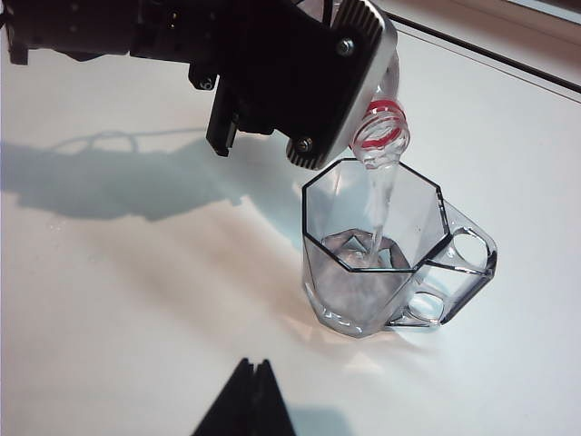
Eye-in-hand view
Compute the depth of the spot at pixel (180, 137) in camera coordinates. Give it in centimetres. Around 40.0 cm.
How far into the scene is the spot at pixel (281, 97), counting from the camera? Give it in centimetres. Around 19.2 cm.
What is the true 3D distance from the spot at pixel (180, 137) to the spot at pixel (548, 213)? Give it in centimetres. Around 33.6 cm.
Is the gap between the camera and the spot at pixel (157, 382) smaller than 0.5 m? Yes.
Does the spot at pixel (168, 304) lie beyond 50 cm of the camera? No.
